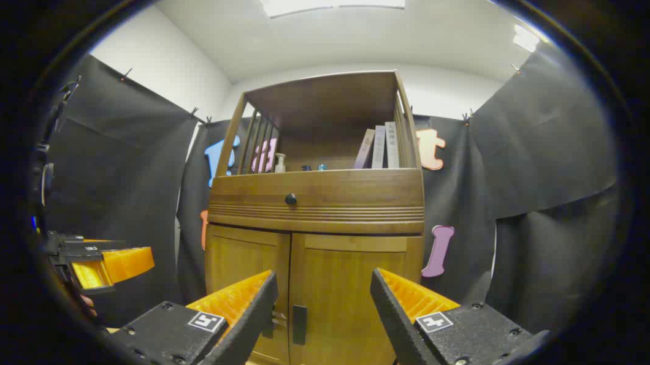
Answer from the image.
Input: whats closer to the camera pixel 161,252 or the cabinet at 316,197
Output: The cabinet at 316,197 is the nearer one.
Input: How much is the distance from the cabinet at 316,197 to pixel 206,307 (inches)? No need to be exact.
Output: I'd say 14 inches.
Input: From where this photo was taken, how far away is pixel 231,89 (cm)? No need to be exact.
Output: The depth is 224 centimetres.
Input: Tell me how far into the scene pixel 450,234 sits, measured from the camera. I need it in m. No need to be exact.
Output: Looks like 0.88 metres.
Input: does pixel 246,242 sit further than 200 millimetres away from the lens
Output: Yes
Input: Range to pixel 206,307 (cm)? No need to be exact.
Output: Looks like 7 centimetres.
